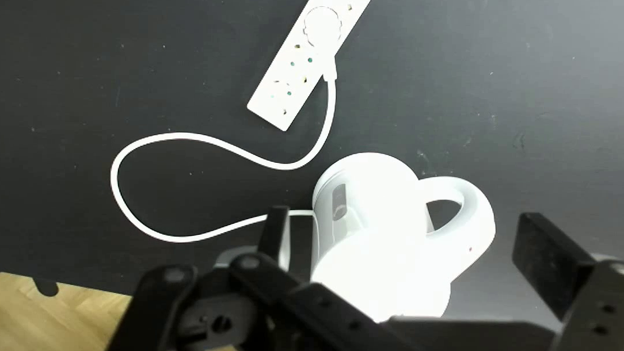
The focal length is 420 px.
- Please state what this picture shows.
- The picture shows a white electric appliance with a large handle lying on a dark surface, with its white cord plugged into a white power strip.
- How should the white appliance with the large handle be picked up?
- By its handle, after unplugging it.
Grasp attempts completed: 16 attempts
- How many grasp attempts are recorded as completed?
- 16 attempts
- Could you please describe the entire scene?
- A white appliance with a rounded handle, resembling an electric kettle, rests on a dark tabletop. Its white cord curves across the surface to a white power strip near the top of the view. Dark gripper parts are visible along the lower edge, and a patch of light wood-coloured surface appears in the lower left corner.
- What's the length of the vector from point (619, 109) to point (21, 92)? (in cm)
- 68.0 centimeters
- distance the long white power strip near (300, 55) and point (436, 277)
(in cm)
- 25.6 centimeters
